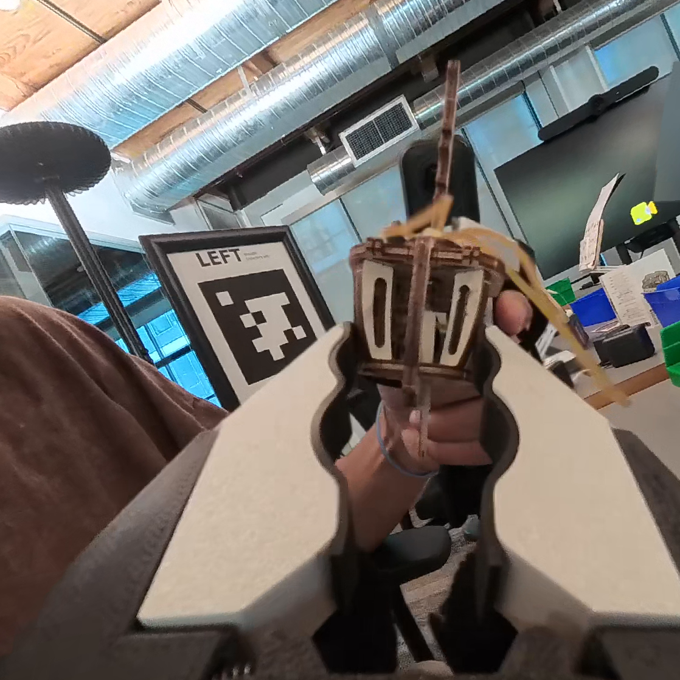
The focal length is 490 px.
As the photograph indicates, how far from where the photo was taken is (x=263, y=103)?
3636mm

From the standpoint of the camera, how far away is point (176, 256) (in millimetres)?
693

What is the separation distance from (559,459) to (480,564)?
23 millimetres

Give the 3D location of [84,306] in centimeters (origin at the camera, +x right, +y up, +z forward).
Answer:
(-206.0, 24.4, 456.7)

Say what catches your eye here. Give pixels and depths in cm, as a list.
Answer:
- small brown wooden model [419, 306]: 12.2 cm
- thin upright mast [449, 124]: 15.3 cm

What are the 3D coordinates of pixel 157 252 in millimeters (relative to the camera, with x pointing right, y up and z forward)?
(-220, 105, 677)

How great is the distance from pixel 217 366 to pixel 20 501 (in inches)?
14.37

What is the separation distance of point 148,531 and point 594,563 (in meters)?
0.07

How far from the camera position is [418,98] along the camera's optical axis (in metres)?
4.76

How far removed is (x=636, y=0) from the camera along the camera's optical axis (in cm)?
408.3

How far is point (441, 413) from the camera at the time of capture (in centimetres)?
24.4

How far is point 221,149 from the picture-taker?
3.83 m

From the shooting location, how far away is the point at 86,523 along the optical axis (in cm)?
32.4

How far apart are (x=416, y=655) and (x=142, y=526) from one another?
1.683ft

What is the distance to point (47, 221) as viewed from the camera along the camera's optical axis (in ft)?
10.58
